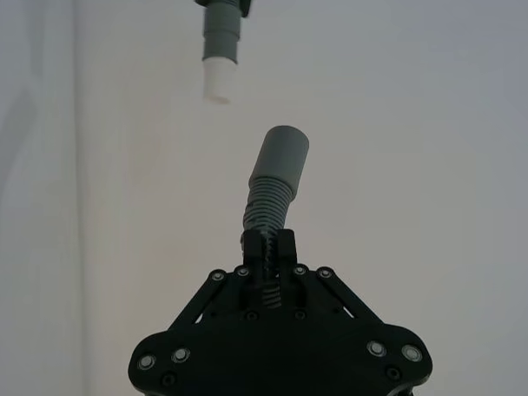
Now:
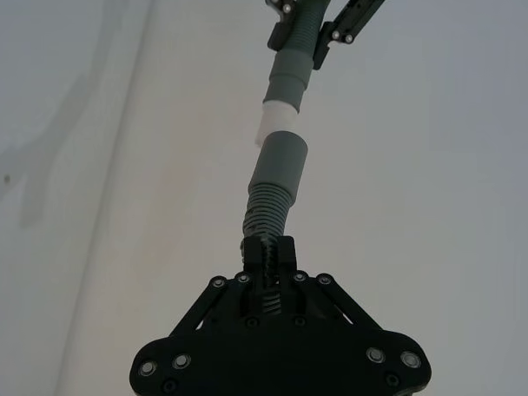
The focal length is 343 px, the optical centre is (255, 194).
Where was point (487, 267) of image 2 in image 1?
[447, 165]
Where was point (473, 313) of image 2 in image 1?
[442, 208]
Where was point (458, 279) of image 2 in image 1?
[423, 182]
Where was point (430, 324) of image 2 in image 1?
[405, 228]
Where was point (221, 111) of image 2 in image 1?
[166, 78]
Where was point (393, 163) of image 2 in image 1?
[344, 88]
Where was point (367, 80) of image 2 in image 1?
[303, 10]
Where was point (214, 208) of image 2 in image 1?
[186, 174]
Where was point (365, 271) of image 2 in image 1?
[339, 196]
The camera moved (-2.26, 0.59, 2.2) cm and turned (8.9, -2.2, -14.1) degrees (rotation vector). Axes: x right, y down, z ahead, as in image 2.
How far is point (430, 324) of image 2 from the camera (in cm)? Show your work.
Match in image 1: (405, 228)
Lens distortion: small
Corrected for the turn = (405, 228) rotated by (-8.9, 2.2, 14.1) degrees = (406, 323)
Shift in x = 406 − 430 = -24 px
Pixels from centre = 406 − 255 = 151 px
Depth = (focal length × move right − pixels from centre × move ahead) / shift = (343 × (-2.26) − 151 × 2.2) / (-24) = (-775.18 − 332.2) / (-24) = -1107.38 / (-24) = 46.1 cm
